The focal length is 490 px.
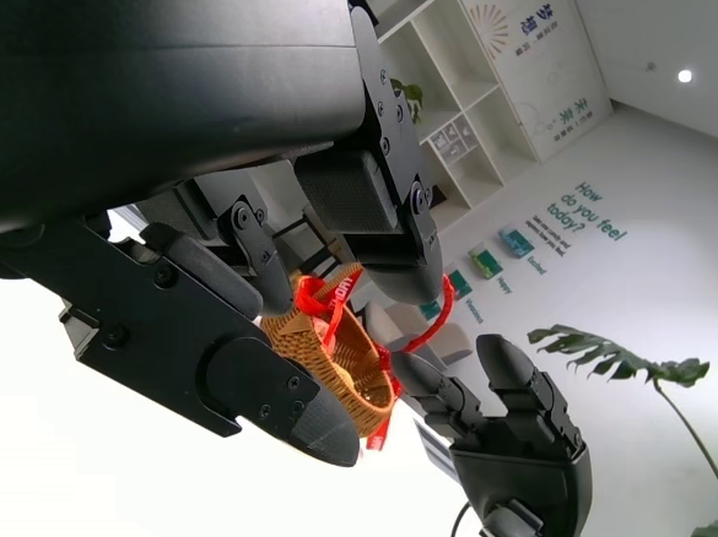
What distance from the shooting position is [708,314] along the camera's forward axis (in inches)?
100.23

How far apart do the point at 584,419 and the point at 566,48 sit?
2.613 metres

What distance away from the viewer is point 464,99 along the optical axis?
3.696 m

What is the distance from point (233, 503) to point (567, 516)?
0.244 metres

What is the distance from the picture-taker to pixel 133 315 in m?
0.087

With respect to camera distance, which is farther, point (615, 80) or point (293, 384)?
point (615, 80)

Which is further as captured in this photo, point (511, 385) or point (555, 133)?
point (555, 133)

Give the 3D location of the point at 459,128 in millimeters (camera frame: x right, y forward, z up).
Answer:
(809, 3891, 1133)

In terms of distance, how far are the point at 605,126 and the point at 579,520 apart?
4.075 metres

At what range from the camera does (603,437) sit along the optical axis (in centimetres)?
250.5

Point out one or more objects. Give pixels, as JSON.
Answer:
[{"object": "basket", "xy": [327, 351]}]

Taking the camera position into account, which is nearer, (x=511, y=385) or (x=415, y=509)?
(x=511, y=385)

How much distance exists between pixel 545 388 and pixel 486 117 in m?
3.912

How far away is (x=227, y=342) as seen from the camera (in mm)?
101

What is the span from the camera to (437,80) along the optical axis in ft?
12.205

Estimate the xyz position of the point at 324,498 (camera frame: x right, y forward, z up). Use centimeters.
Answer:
(-3.5, 50.0, -23.5)

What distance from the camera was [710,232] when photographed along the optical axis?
9.139 ft

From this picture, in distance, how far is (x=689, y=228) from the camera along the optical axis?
2874mm
